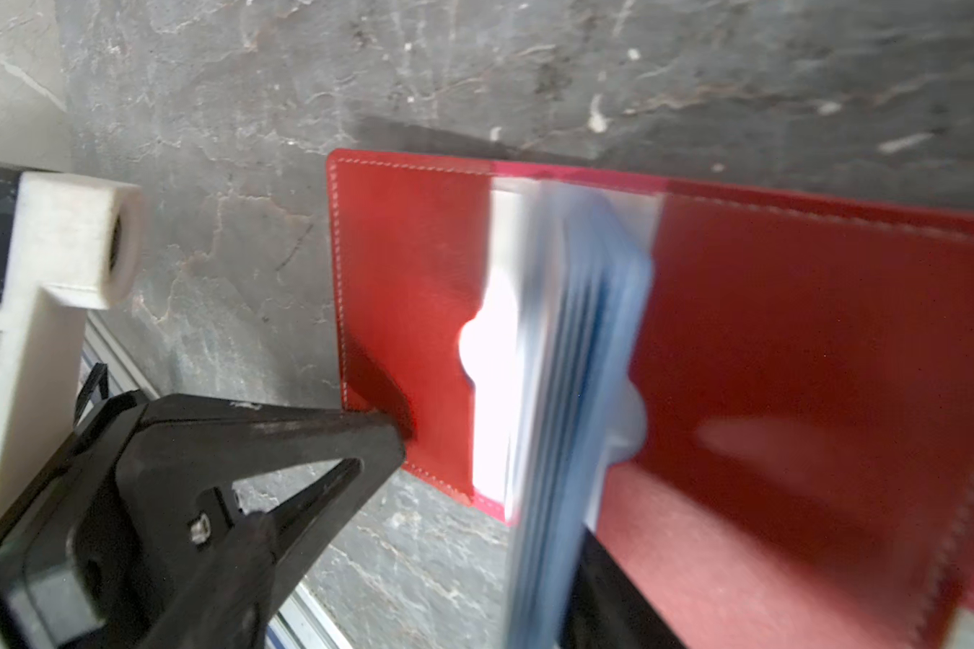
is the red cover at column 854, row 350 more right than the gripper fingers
yes
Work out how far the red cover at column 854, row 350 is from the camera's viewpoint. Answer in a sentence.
The red cover at column 854, row 350 is at a depth of 0.08 m.
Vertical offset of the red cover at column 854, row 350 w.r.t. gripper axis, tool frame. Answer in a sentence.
In the gripper's frame, the red cover at column 854, row 350 sits relative to its pointing line, up or down, at 0.04 m up.
